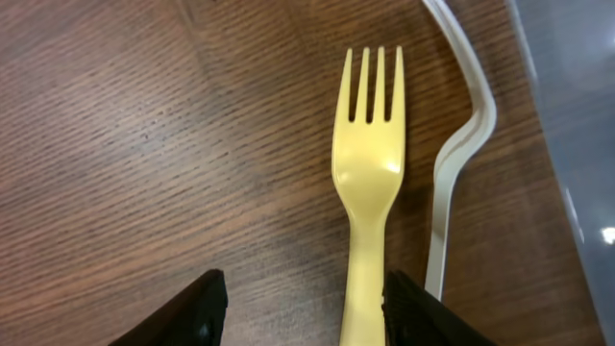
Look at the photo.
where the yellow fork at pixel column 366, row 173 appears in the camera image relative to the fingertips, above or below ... above
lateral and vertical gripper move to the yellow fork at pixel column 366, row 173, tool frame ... 2.2 cm right, 2.4 cm up
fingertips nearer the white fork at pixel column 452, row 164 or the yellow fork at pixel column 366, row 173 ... the yellow fork
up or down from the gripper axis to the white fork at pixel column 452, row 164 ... up
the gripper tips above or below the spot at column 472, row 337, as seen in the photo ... above
